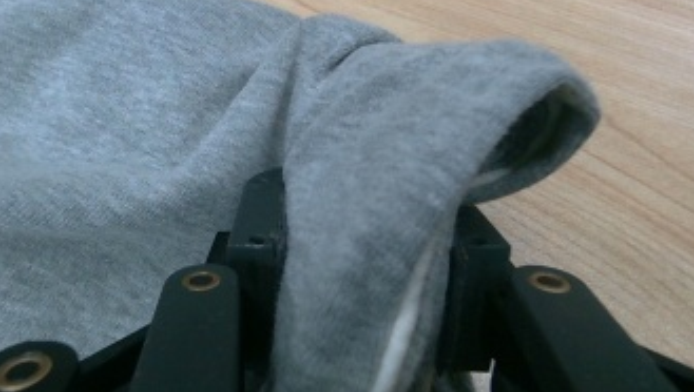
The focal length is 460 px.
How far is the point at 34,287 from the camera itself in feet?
0.29

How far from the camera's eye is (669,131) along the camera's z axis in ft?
0.44

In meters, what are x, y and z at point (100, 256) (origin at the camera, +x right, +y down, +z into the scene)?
(-0.051, 0.013, 0.092)

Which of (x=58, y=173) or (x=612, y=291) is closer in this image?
(x=58, y=173)

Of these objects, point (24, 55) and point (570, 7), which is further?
point (570, 7)

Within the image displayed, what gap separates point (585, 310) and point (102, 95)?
0.11 metres

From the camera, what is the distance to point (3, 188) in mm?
95

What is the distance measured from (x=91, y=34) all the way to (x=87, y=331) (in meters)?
0.08

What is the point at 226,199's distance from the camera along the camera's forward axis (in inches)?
3.88

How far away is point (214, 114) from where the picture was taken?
0.354 ft

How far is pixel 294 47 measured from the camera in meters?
0.11

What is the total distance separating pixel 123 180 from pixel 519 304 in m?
0.08

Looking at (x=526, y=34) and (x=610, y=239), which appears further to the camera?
(x=526, y=34)

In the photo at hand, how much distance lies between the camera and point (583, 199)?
0.420 ft

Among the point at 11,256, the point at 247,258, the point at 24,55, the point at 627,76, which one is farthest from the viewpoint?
the point at 627,76

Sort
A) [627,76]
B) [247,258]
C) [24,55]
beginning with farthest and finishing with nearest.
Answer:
[627,76] → [24,55] → [247,258]

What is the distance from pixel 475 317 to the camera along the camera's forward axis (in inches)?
2.92

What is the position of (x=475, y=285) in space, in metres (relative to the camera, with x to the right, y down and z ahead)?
(0.019, 0.014, 0.073)

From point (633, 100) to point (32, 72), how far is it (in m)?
0.17

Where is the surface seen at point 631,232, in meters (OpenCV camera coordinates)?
(0.073, 0.009, 0.125)

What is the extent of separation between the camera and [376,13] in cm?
14.8

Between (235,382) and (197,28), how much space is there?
0.328ft

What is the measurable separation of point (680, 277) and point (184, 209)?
121 mm
